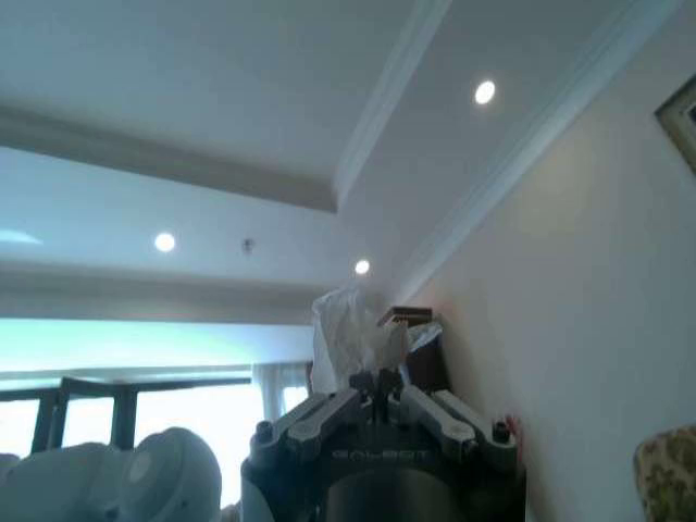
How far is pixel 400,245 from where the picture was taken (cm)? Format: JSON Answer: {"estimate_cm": 308.7}
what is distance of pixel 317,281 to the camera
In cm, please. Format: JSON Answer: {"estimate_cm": 319.5}
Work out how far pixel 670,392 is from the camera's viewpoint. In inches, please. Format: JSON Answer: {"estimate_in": 64.2}
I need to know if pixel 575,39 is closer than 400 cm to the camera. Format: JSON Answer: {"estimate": true}
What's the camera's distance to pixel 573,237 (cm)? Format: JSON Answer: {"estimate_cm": 205.9}
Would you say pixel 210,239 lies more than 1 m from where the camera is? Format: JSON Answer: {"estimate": true}
